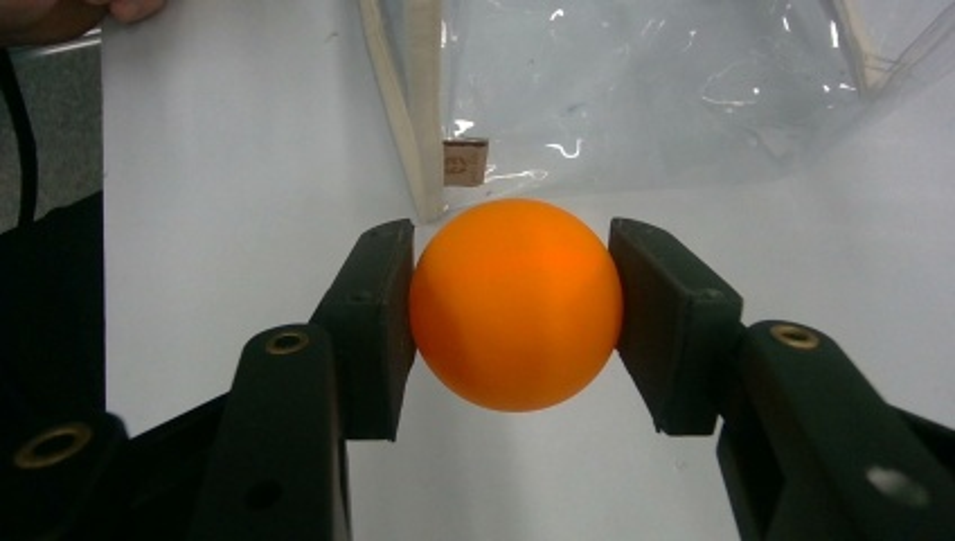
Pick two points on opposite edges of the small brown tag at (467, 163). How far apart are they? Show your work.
Physical size: about 1.6 cm
Edge pixels: (444, 163), (485, 163)
Apparent size = 485 - 444 = 41 px
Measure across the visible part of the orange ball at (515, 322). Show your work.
Physical size: about 4.1 cm
Edge pixels: (515, 201), (515, 411)
Apparent size = 411 - 201 = 210 px
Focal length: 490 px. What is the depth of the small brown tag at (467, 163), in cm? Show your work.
Depth = focal length * physical size / apparent size = 490 * 1.6 / 41 = 19.1 cm
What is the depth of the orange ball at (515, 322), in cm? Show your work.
Depth = focal length * physical size / apparent size = 490 * 4.1 / 210 = 9.6 cm
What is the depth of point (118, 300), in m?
0.239
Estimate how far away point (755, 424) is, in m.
0.068
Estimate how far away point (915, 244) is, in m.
0.223
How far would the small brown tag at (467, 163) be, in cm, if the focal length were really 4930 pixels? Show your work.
Depth = focal length * physical size / apparent size = 4930 * 1.6 / 41 = 192.4 cm
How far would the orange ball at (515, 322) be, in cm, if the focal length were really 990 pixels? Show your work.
Depth = focal length * physical size / apparent size = 990 * 4.1 / 210 = 19.3 cm
